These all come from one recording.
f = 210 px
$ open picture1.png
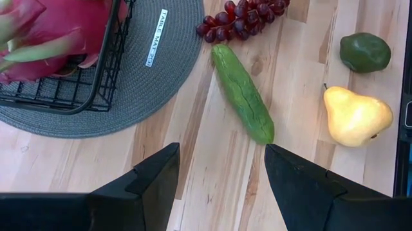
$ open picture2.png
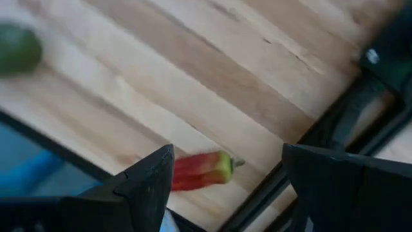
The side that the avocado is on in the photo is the left.
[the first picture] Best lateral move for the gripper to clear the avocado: left.
